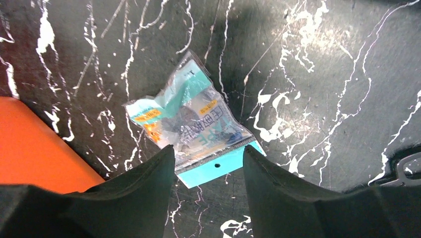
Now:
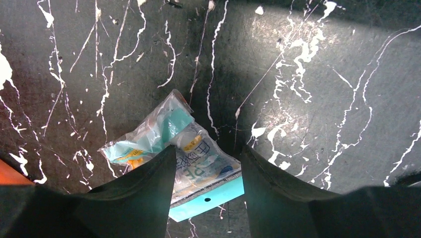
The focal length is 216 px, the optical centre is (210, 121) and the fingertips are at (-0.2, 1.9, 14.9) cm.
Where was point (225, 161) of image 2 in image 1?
[235, 127]
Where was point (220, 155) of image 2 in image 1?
[231, 120]
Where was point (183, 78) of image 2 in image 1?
[199, 45]
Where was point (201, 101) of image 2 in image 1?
[213, 67]
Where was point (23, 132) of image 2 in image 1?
[58, 91]
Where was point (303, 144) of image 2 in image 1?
[305, 112]
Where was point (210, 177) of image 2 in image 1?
[221, 142]
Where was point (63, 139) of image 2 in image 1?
[91, 99]
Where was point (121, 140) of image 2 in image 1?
[141, 99]
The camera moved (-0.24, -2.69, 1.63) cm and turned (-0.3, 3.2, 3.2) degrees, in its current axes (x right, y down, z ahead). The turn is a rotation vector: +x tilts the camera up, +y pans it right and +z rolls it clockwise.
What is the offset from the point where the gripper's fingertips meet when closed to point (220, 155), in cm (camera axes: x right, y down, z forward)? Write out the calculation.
Match in image 1: (231, 120)
Lens distortion: small
Corrected for the turn = (231, 120) rotated by (0.3, -3.2, -3.2) degrees = (219, 118)
Disparity in y = 118 − 155 = -37 px
Pixels from centre = 118 − 121 = -3 px
Depth = (focal length × move down − pixels from centre × move ahead) / disparity = (216 × (-2.69) − (-3) × 1.63) / (-37) = (-581.04 − (-4.89)) / (-37) = -576.15 / (-37) = 15.6 cm
Right of the camera = (x − centre x) × depth / focal length = (220 − 210) × 15.6 / 216 = 0.7 cm
Down from the camera = (y − centre y) × depth / focal length = (155 − 121) × 15.6 / 216 = 2.5 cm
Offset = (right, down, depth) − fingertips = (0.7, 2.5, 15.6) − (-0.2, 1.9, 14.9) = (0.9, 0.6, 0.7) cm
Between the fingers? yes
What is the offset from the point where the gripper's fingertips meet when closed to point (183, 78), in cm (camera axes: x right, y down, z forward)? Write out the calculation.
Match in image 1: (199, 45)
Lens distortion: small
Corrected for the turn = (199, 45) rotated by (0.3, -3.2, -3.2) degrees = (183, 44)
Disparity in y = 44 − 78 = -34 px
Pixels from centre = 44 − 121 = -77 px
Depth = (focal length × move down − pixels from centre × move ahead) / disparity = (216 × (-2.69) − (-77) × 1.63) / (-34) = (-581.04 − (-125.51)) / (-34) = -455.53 / (-34) = 13.4 cm
Right of the camera = (x − centre x) × depth / focal length = (183 − 210) × 13.4 / 216 = -1.7 cm
Down from the camera = (y − centre y) × depth / focal length = (78 − 121) × 13.4 / 216 = -2.7 cm
Offset = (right, down, depth) − fingertips = (-1.7, -2.7, 13.4) − (-0.2, 1.9, 14.9) = (-1.5, -4.6, -1.5) cm
Between the fingers? no
